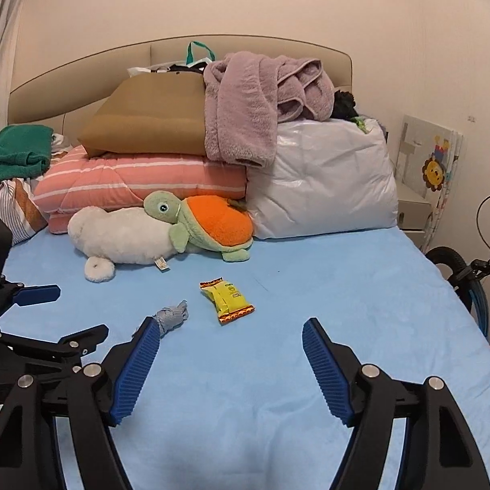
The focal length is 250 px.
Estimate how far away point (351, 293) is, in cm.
46.1
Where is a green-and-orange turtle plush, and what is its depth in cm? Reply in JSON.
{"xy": [207, 225], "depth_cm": 51.2}
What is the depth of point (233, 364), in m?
0.35
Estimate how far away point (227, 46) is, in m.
0.72
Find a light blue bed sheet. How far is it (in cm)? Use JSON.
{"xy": [352, 289], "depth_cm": 46.9}
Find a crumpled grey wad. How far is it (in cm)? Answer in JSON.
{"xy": [173, 316], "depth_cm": 38.8}
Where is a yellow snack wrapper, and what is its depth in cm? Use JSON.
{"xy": [227, 301], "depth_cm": 41.9}
